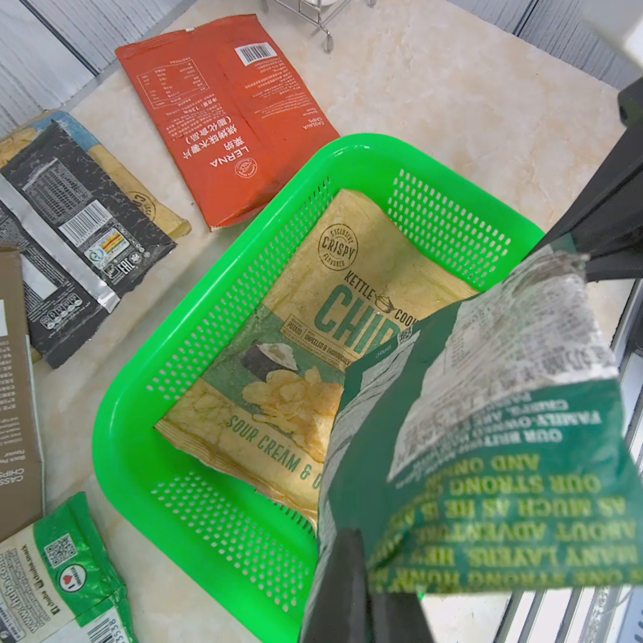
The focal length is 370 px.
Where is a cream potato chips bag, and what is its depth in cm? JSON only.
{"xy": [358, 283], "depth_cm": 39.9}
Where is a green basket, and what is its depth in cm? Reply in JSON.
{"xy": [239, 541], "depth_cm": 28.8}
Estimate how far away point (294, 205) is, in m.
0.345
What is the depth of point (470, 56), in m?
0.539
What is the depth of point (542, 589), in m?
0.062
